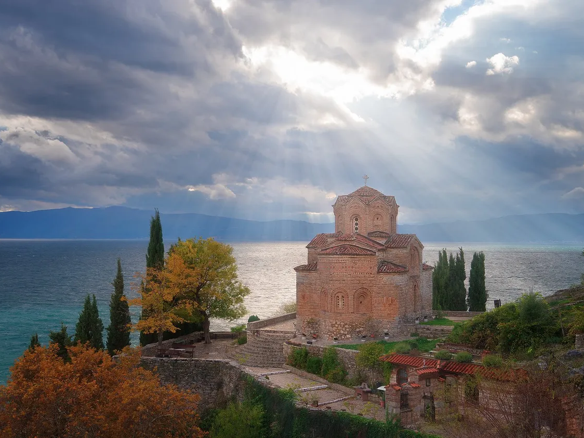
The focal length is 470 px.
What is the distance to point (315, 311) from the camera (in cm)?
2796

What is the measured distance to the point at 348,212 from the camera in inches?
1280

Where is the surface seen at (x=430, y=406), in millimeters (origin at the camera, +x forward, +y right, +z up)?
(16948, 4974, -6743)

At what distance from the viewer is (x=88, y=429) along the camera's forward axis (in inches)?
627

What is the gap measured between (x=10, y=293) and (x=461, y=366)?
247 ft

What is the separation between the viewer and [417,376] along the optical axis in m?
17.2

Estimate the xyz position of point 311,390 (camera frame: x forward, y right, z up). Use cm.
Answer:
(2107, 87, -768)

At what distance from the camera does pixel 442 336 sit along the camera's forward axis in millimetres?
25695

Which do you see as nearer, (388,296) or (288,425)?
(288,425)

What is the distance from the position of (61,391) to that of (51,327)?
3741cm

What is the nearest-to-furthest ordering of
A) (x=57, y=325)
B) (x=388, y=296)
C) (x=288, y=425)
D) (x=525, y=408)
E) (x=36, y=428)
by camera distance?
(x=525, y=408) < (x=36, y=428) < (x=288, y=425) < (x=388, y=296) < (x=57, y=325)

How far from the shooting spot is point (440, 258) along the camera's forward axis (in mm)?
46879

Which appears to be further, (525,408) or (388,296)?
(388,296)

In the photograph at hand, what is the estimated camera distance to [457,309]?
44.0 meters

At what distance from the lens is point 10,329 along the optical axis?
4840 cm

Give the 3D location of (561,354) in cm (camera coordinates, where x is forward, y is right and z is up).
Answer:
(1596, 909, -458)

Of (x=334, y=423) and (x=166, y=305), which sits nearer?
(x=334, y=423)

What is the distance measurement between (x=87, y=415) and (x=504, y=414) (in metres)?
13.2

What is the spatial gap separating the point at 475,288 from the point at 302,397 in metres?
30.1

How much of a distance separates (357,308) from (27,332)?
36.9m

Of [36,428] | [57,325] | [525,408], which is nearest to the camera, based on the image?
[525,408]

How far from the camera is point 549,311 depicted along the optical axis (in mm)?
19813

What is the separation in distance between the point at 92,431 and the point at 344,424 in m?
8.79
